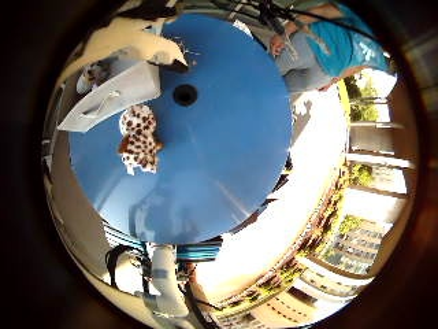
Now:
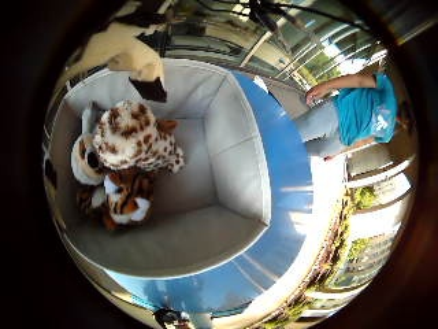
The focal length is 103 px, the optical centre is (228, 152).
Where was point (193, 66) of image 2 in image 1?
out of view
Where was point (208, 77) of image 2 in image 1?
out of view
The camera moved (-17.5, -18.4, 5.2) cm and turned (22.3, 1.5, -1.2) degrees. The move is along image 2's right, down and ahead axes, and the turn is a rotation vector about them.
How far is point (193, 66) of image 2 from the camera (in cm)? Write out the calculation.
Same point in image 1: out of view, so can't triangulate
Depth ≈ 11.5 cm
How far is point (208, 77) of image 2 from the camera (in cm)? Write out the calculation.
Same point in image 1: out of view, so can't triangulate
Depth ≈ 14.1 cm
